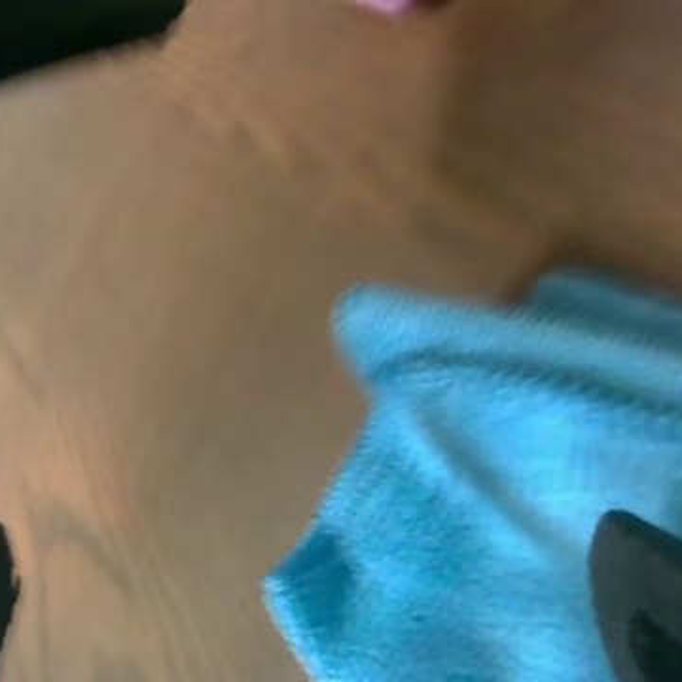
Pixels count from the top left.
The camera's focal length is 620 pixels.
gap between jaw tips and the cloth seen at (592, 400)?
7.3 cm
